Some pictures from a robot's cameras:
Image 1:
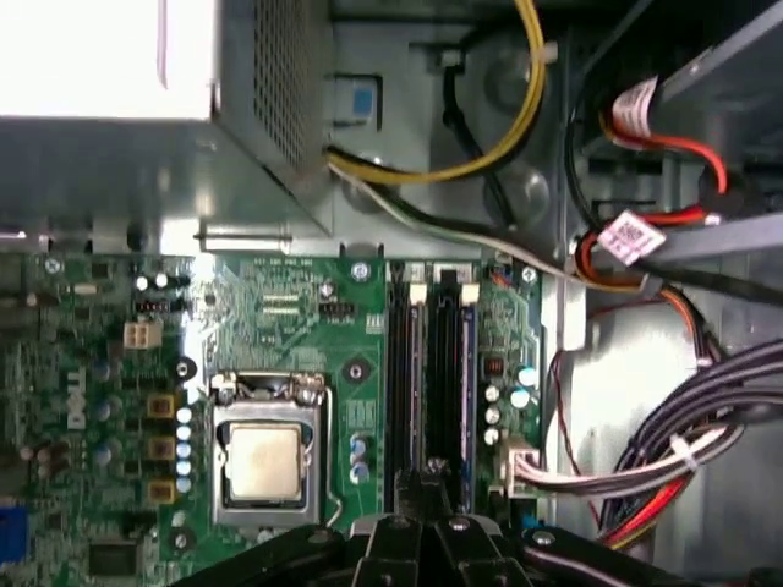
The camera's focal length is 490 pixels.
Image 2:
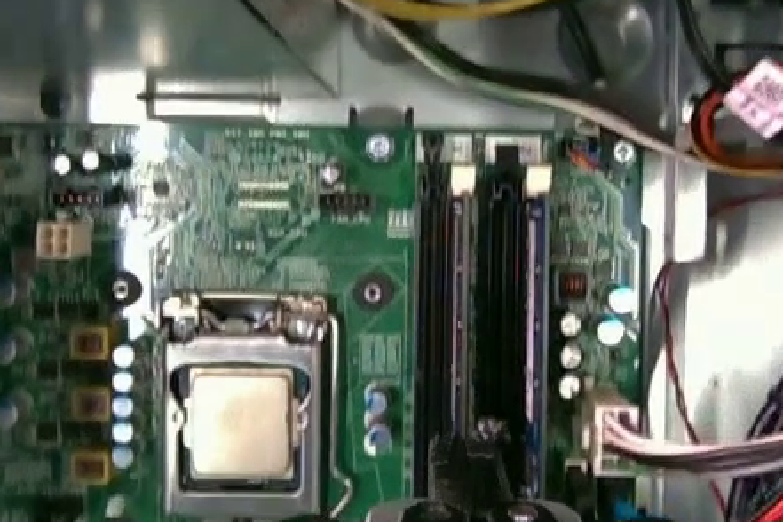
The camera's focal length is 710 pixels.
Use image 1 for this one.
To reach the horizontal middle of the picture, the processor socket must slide right.
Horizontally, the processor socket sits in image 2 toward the left.
